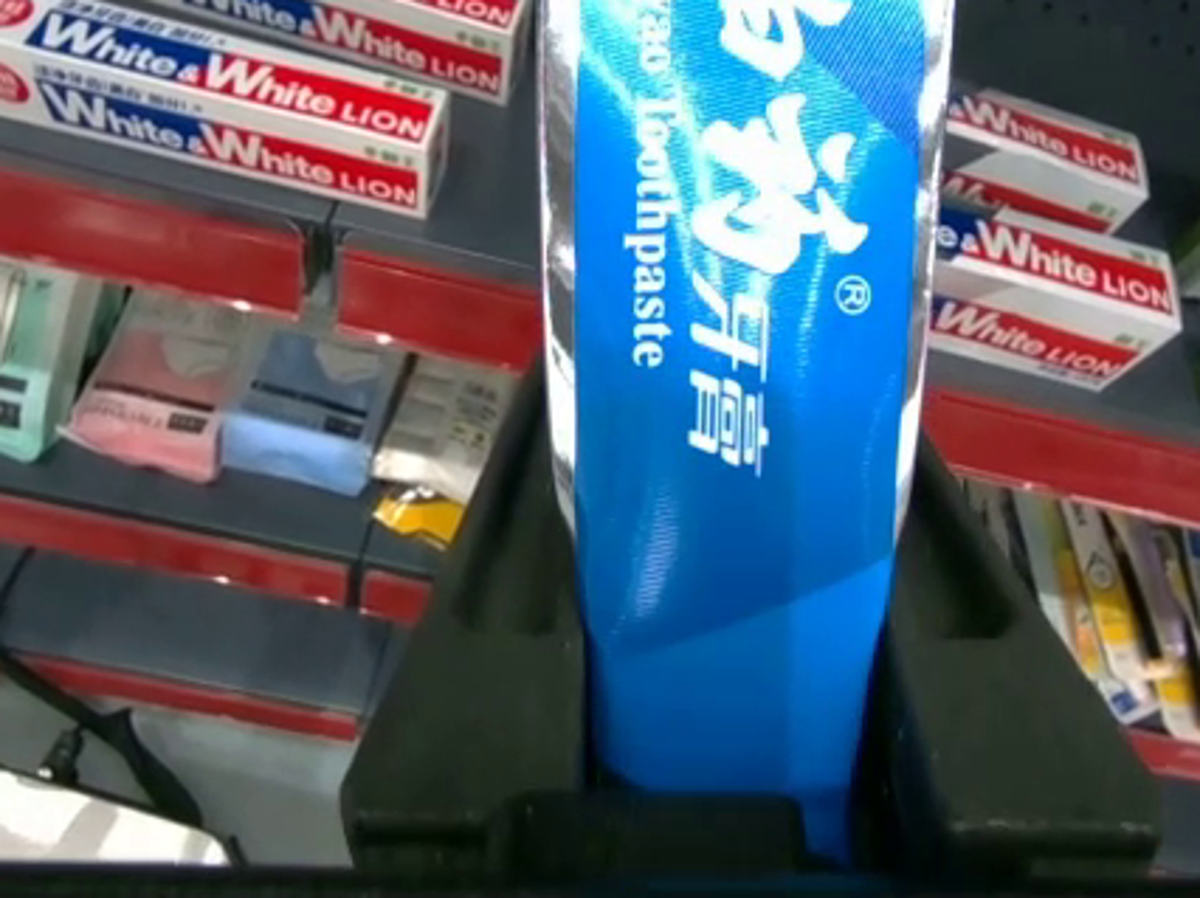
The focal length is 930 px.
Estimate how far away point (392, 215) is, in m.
0.397
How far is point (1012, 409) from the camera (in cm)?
41.2
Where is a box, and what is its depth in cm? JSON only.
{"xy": [35, 54], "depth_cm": 35.8}
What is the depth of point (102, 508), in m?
0.732
